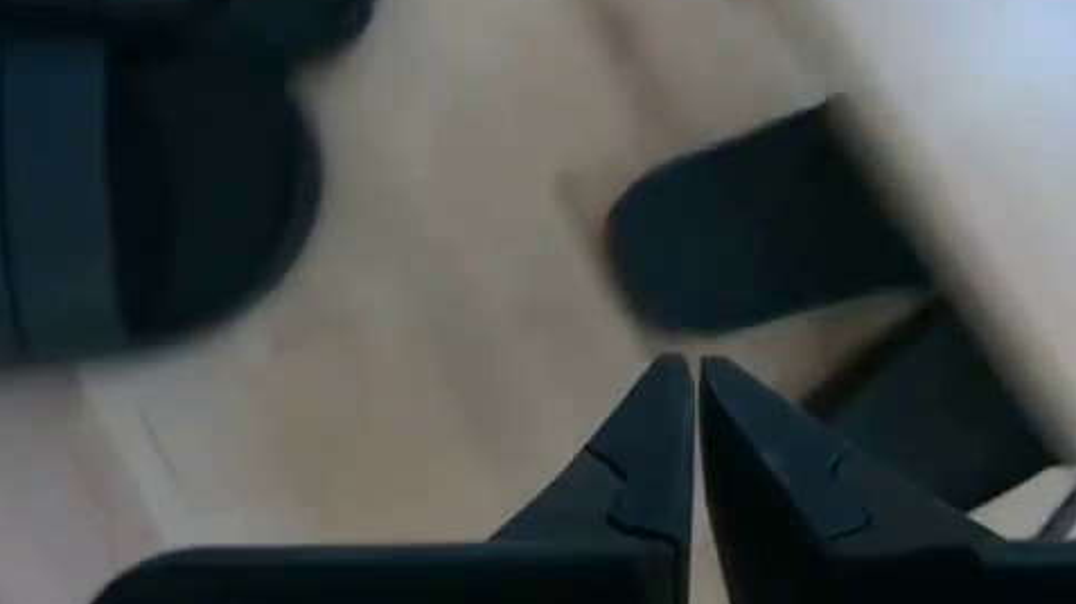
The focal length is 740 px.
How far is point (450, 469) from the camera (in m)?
0.274
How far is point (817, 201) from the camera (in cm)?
31.8
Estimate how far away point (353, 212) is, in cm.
27.7
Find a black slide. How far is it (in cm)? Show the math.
Position in the image: (120, 170)
Opposite edges: (121, 55), (121, 350)
Span in the image = 350 - 55 = 295 px
Real span ≈ 9.5 cm
Distance = focal length * real span / span in the image = 740 * 9.5 / 295 = 23.8 cm
